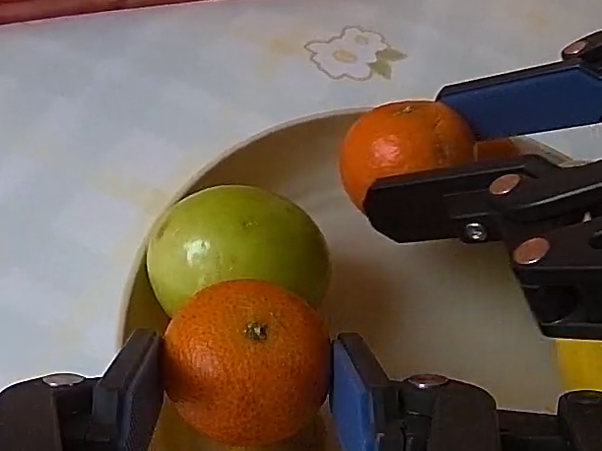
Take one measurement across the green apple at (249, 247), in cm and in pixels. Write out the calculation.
Actual size: about 4.6 cm
Opposite edges: (147, 254), (325, 243)
Apparent size = sqrt((325 - 147)^2 + (254 - 243)^2) = 178 px
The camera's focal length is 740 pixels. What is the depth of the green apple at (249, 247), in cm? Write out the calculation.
Depth = focal length * actual size / apparent size = 740 * 4.6 / 178 = 19.1 cm
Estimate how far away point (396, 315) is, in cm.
22.3
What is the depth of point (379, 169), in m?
0.198
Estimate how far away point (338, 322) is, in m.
0.218
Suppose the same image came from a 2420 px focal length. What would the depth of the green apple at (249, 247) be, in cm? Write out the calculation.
Depth = focal length * actual size / apparent size = 2420 * 4.6 / 178 = 62.5 cm
